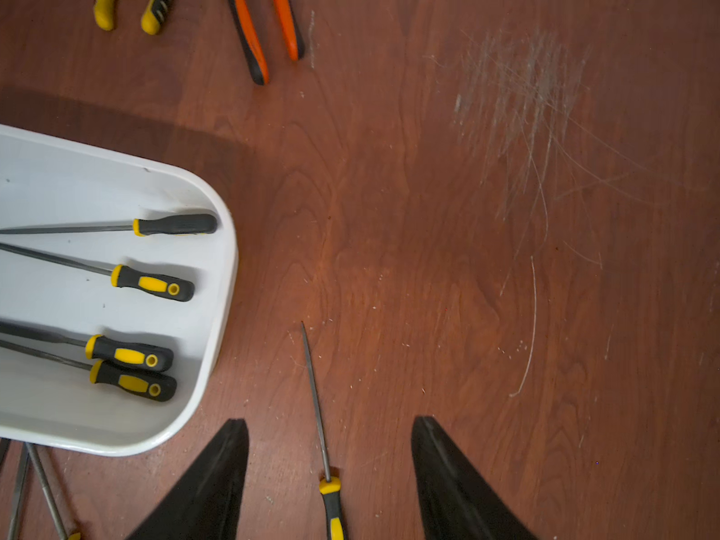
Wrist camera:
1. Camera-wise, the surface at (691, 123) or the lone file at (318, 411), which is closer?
lone file at (318, 411)
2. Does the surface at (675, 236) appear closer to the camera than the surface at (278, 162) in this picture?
No
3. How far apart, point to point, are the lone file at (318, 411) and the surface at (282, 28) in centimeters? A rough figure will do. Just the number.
30
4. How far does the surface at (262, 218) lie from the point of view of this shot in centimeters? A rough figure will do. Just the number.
25
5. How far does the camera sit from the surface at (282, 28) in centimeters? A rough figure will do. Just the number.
26
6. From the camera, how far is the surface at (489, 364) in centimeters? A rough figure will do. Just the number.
28
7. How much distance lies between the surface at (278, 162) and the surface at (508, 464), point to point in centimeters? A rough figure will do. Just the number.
32
